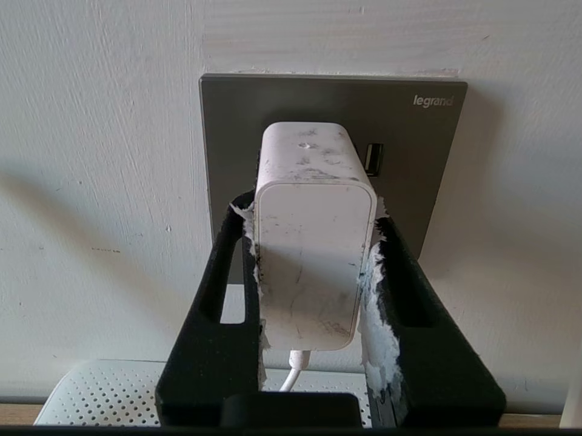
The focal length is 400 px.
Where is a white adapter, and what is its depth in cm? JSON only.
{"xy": [314, 195], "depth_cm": 9.6}
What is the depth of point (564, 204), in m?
0.170
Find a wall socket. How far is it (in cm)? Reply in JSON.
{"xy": [395, 112], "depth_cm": 13.8}
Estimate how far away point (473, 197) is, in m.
0.169
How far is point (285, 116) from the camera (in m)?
0.139
